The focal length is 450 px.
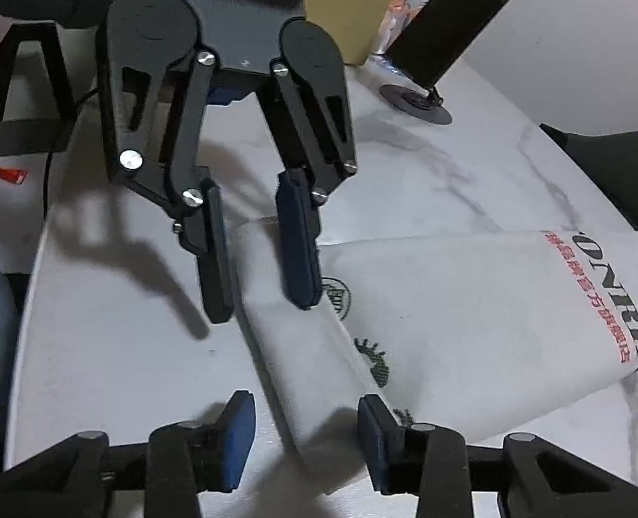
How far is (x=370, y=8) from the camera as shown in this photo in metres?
0.47

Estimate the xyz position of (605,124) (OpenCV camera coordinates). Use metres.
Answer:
(0.845, -0.415, 1.126)

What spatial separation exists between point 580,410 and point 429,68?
0.34 m

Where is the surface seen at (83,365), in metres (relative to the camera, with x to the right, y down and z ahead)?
(-0.093, 0.041, 0.160)

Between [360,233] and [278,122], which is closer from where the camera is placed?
[278,122]

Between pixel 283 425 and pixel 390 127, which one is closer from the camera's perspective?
pixel 283 425

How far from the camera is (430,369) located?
19.4 centimetres

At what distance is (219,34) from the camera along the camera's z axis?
17.3 centimetres

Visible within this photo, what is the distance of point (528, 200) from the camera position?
1.308 ft

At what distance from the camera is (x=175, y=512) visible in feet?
0.20

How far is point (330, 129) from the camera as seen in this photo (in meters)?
0.21

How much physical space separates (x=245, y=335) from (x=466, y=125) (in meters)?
0.41

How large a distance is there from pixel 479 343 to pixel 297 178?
0.379ft

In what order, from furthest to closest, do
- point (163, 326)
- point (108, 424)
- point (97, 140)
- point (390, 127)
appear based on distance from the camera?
point (390, 127)
point (97, 140)
point (163, 326)
point (108, 424)

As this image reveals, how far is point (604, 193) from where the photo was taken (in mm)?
1071

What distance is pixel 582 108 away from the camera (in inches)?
42.65

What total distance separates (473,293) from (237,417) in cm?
15.7

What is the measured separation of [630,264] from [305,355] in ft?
0.94

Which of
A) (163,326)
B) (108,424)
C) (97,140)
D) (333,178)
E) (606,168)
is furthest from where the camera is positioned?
(606,168)

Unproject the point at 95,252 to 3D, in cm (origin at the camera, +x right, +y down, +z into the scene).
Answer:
(-10.8, -0.4, 20.4)

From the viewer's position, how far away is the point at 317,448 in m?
0.15

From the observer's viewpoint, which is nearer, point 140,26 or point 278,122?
point 140,26

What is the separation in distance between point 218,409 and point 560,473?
129 mm
